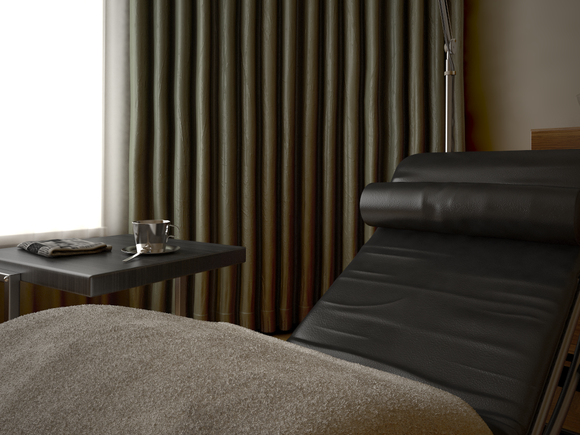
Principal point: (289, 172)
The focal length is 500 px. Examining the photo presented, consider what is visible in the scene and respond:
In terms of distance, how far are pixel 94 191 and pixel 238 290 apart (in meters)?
0.77

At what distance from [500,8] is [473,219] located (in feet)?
5.07

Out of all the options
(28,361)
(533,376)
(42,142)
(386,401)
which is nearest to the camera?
(386,401)

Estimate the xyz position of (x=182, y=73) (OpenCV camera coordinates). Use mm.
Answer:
(-471, -433, 2183)

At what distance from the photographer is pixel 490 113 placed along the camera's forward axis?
239 centimetres

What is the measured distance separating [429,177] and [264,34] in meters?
1.12

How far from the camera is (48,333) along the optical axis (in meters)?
0.68

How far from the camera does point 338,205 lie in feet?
7.78

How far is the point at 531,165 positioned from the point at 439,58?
107 centimetres

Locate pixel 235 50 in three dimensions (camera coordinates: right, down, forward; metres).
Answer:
(-0.24, -0.54, 2.23)

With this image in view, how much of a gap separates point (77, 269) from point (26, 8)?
1.36 m

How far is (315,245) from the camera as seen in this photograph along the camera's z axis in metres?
2.33

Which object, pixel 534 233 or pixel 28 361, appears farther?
pixel 534 233

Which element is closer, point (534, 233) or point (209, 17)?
point (534, 233)

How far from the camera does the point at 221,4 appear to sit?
2218mm

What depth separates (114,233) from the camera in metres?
2.23

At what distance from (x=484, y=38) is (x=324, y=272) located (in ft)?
4.45

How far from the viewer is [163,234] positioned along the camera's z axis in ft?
4.24

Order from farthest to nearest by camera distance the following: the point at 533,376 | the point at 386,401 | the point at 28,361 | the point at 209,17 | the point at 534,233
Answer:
the point at 209,17 > the point at 534,233 > the point at 533,376 > the point at 28,361 > the point at 386,401

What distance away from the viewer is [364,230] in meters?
2.31

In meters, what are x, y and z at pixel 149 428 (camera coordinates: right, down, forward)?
(-0.12, 0.23, 0.44)

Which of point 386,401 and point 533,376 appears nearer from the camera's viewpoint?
point 386,401

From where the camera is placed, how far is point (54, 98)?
6.67ft
